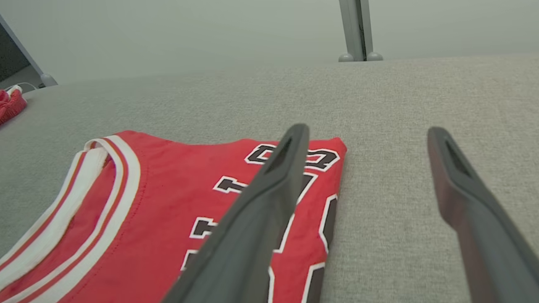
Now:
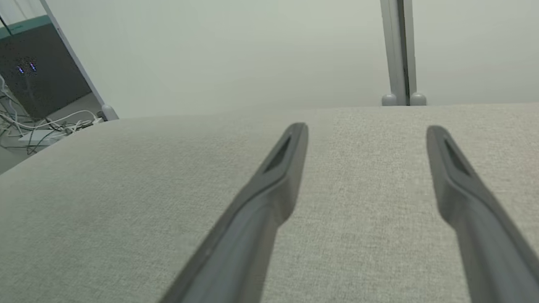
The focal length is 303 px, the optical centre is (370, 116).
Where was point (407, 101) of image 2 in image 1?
[364, 59]
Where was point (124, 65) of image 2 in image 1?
[59, 29]
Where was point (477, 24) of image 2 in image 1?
out of view
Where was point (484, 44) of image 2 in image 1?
[437, 0]
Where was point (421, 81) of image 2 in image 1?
[377, 39]
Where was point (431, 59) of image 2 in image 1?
[386, 16]
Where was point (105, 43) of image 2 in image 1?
[35, 5]
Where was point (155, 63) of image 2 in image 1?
[94, 25]
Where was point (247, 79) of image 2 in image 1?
[196, 40]
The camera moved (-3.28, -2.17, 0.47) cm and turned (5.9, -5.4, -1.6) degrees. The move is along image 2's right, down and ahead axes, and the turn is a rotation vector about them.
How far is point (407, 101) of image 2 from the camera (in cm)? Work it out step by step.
Match in image 1: (364, 59)
Lens distortion: small
Corrected for the turn = (364, 59) rotated by (-5.9, 5.4, 1.6) degrees = (394, 91)
Shift in x = 394 - 407 = -13 px
Pixels from centre = 394 - 370 = 24 px
Depth = (focal length * move right - pixels from centre * move ahead) / shift = (303 * (-3.28) - 24 * 0.47) / (-13) = (-993.84 - 11.28) / (-13) = -1005.12 / (-13) = 77.3 cm
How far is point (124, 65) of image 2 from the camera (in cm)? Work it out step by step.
Match in image 1: (59, 29)
Lens distortion: too large to triangulate
Depth: about 89.0 cm
